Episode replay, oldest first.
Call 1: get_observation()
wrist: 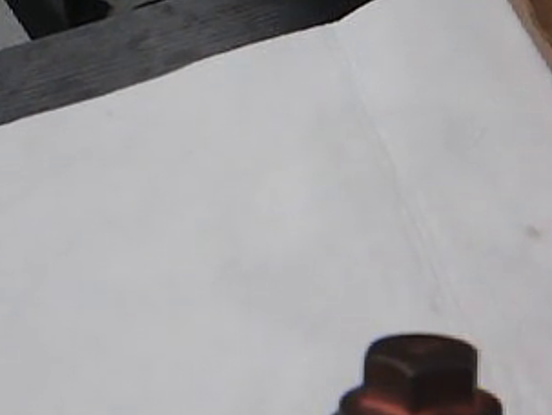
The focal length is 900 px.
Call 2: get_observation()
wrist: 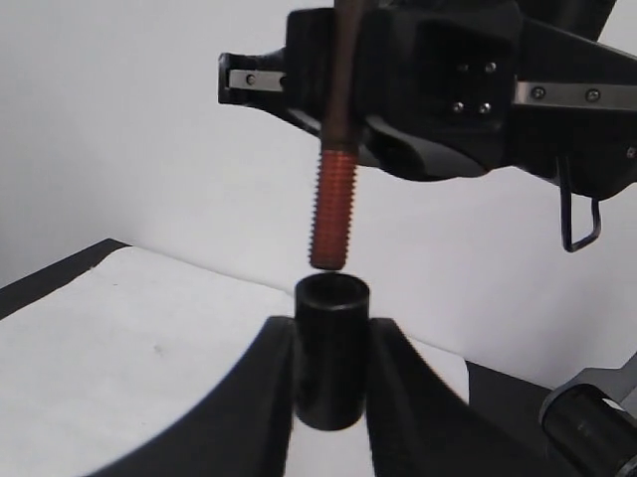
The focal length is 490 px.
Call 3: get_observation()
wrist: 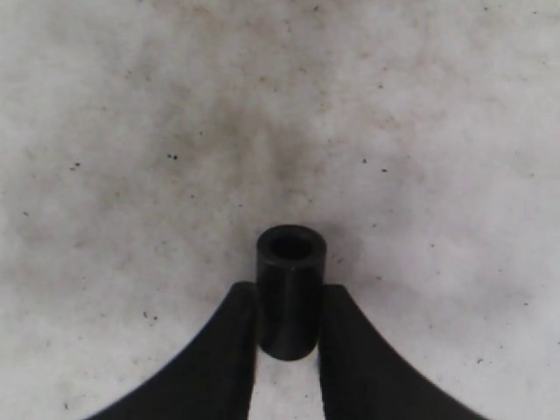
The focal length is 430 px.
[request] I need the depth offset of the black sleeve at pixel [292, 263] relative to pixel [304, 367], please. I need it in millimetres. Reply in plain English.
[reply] Something like -28 millimeters.
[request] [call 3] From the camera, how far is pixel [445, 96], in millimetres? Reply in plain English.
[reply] Its depth is about 122 millimeters.
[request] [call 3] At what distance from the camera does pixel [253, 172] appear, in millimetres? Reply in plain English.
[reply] Maybe 121 millimeters.
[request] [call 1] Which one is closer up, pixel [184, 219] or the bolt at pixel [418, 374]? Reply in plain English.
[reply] The bolt at pixel [418, 374] is the nearer one.
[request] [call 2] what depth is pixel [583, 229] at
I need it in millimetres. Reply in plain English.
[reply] 567 millimeters from the camera.
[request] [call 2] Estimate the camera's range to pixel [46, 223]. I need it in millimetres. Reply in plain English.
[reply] The depth is 792 millimeters.
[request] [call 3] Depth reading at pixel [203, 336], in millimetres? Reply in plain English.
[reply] The camera is 85 millimeters from pixel [203, 336].
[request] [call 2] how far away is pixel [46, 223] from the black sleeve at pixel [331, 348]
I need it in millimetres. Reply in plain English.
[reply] Around 812 millimeters, point to point.
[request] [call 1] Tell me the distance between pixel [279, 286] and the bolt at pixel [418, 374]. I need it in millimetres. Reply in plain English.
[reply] Close to 355 millimeters.
